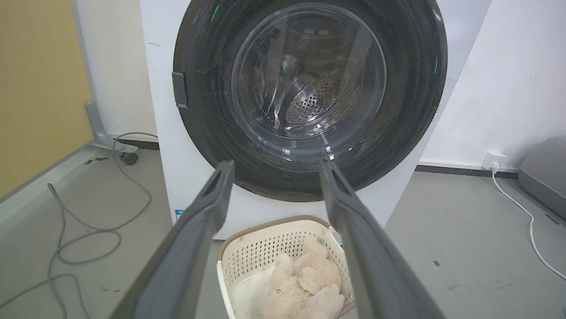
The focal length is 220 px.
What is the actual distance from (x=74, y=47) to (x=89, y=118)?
0.954 feet

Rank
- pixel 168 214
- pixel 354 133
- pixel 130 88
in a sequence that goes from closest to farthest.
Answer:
pixel 354 133 → pixel 168 214 → pixel 130 88

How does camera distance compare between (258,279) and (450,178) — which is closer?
(258,279)

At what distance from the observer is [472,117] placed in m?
1.040

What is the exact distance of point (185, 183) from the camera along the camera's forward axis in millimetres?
533

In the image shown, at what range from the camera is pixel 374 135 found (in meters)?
0.474

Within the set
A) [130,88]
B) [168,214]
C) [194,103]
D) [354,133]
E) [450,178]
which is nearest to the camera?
[194,103]

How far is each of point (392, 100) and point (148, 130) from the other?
105.0 cm

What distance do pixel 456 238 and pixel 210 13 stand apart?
105.2cm

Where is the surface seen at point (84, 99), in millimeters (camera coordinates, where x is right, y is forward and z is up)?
(-824, 869, 237)

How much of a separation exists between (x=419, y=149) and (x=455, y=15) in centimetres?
27.9

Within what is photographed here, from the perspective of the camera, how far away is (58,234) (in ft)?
2.059

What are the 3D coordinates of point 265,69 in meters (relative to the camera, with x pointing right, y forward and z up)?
(-0.033, 0.449, 0.179)

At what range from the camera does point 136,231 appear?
67.3cm

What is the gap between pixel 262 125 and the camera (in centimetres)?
50.5

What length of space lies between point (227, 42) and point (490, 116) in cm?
133.3

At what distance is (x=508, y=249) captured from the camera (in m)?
0.760

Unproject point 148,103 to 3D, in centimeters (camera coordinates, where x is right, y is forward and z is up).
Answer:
(-59.6, 95.8, 23.4)

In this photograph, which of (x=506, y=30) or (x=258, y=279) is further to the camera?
(x=506, y=30)

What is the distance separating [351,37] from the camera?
1.332 feet

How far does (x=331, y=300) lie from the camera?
40.4cm

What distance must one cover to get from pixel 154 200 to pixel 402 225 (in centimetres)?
95.0
